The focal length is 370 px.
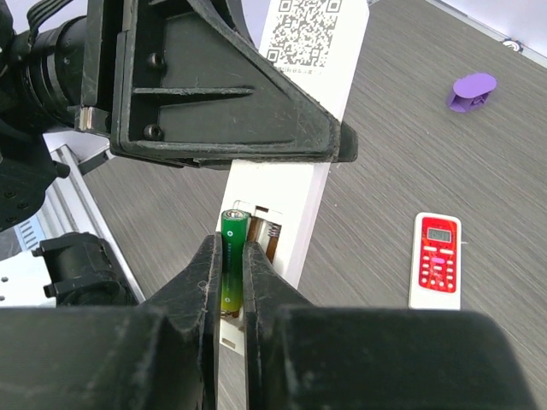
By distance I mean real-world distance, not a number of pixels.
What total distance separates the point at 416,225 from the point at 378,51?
1.126ft

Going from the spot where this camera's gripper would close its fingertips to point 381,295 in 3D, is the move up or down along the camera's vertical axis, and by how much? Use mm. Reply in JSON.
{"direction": "down", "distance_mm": 95}

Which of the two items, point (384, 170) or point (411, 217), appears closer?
point (411, 217)

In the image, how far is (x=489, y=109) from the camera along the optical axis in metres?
0.590

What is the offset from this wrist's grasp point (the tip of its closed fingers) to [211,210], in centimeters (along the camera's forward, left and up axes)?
(39.0, 7.5, 0.9)

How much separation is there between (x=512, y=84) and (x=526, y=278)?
32.0cm

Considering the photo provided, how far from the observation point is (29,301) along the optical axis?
31.7cm

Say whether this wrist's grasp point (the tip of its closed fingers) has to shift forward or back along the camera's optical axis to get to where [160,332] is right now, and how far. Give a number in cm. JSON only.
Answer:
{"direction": "back", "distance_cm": 11.4}

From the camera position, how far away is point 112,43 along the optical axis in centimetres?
15.2

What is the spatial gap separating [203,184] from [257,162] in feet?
1.399

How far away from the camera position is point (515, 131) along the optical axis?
56.8cm

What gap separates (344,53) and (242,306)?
0.101 metres

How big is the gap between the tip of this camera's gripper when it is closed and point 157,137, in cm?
5.5

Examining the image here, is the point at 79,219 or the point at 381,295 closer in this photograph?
the point at 381,295

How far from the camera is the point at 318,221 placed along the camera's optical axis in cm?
51.9

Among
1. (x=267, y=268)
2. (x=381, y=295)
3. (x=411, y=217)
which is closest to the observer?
(x=267, y=268)

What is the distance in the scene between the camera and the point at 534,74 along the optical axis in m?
0.617

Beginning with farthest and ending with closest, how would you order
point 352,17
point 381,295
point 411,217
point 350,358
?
point 411,217
point 381,295
point 352,17
point 350,358

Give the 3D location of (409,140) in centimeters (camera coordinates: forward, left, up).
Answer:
(57.3, -20.2, 9.7)

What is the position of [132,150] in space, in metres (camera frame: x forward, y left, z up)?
(0.145, 0.058, 0.022)

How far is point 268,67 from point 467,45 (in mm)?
658

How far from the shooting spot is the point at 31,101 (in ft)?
0.624

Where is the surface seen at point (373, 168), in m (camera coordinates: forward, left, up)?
(0.553, -0.145, 0.053)

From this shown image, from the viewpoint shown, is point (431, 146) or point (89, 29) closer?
point (89, 29)

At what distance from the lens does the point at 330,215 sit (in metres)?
0.522

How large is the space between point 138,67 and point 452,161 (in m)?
0.511

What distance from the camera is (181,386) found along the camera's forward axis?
0.156 feet
